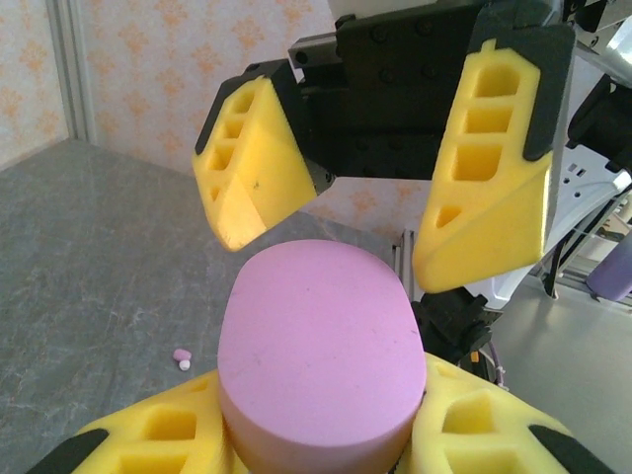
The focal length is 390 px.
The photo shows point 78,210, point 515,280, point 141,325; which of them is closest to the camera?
point 515,280

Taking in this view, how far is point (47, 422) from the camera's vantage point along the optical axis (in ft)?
1.27

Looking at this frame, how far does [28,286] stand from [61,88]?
0.46 metres

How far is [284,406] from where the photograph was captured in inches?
2.39

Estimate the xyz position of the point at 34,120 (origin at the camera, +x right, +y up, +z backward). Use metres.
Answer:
(-0.522, 0.220, -0.724)

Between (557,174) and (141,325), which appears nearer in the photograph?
(557,174)

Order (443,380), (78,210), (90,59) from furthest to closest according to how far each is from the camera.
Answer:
(90,59) → (78,210) → (443,380)

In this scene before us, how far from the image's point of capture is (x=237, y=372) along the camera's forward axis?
6.6 centimetres

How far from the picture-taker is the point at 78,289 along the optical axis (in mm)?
516

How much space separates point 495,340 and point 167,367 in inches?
19.48

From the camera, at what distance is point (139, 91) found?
0.77 meters

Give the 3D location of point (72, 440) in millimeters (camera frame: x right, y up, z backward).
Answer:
(-37, -32, -60)

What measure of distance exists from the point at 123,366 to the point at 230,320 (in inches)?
17.51

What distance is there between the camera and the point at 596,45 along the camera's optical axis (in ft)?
0.78

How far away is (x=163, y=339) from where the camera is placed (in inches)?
19.21

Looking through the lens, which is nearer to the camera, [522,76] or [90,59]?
[522,76]

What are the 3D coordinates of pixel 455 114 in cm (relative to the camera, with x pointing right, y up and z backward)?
(3.8, 3.2, -10.0)

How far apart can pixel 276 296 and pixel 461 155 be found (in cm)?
5.9

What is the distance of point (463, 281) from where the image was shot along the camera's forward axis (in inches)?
3.92

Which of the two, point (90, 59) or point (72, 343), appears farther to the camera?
point (90, 59)

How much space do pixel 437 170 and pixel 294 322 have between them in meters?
0.05

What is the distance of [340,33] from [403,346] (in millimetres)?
120

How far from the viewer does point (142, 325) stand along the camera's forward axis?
0.50m
